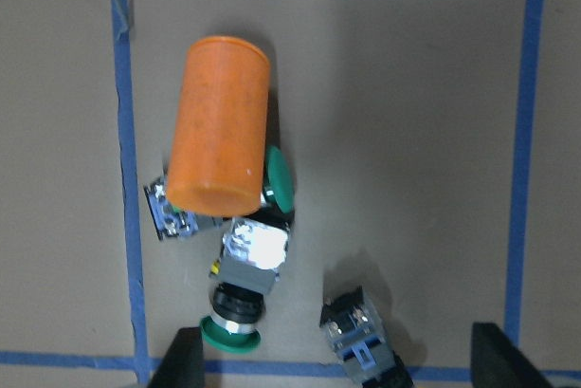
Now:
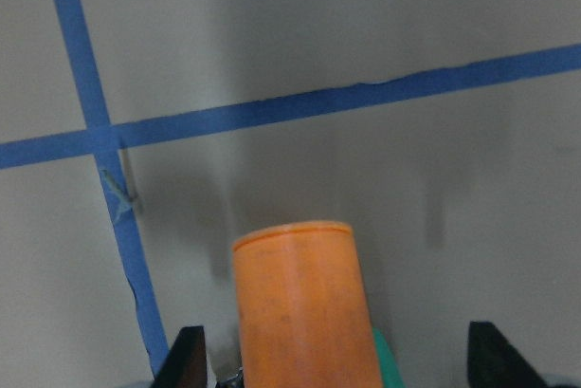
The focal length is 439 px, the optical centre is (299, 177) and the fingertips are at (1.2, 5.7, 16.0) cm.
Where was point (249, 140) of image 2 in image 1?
[216, 0]
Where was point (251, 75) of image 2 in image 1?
out of view
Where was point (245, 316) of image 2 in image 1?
[184, 87]
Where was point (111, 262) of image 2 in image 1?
[107, 70]
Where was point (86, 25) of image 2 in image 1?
out of view
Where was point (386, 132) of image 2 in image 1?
[310, 9]
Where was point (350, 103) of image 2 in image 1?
out of view
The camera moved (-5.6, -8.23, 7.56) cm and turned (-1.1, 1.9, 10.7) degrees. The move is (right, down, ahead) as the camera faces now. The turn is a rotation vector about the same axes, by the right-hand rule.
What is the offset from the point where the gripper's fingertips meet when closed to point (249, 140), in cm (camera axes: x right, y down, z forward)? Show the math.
Same point in image 1: (216, 0)
Lens distortion: small
Without the rotation = (216, 0) rotated by (1.1, -1.9, -10.7) degrees = (167, 9)
Shift in y = 9 - 140 = -131 px
Pixels from centre = 9 - 177 = -168 px
Depth = (focal length * move down - pixels from centre * move ahead) / shift = (439 * (-8.23) - (-168) * 7.56) / (-131) = (-3612.97 - (-1270.08)) / (-131) = -2342.89 / (-131) = 17.9 cm
Right of the camera = (x - centre x) * depth / focal length = (249 - 299) * 17.9 / 439 = -2.0 cm
Down from the camera = (y - centre y) * depth / focal length = (140 - 177) * 17.9 / 439 = -1.5 cm
Offset = (right, down, depth) - fingertips = (-2.0, -1.5, 17.9) - (1.2, 5.7, 16.0) = (-3.2, -7.2, 1.9) cm
Between the fingers? no
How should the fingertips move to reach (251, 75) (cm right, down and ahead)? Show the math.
Same point in image 1: out of view, so can't triangulate
Depth: about 17.4 cm
Right of the camera = (x - centre x) * depth / focal length = (251 - 299) * 17.4 / 439 = -1.9 cm
Down from the camera = (y - centre y) * depth / focal length = (75 - 177) * 17.4 / 439 = -4.0 cm
Offset = (right, down, depth) - fingertips = (-1.9, -4.0, 17.4) - (1.2, 5.7, 16.0) = (-3.1, -9.7, 1.4) cm
Between the fingers? no
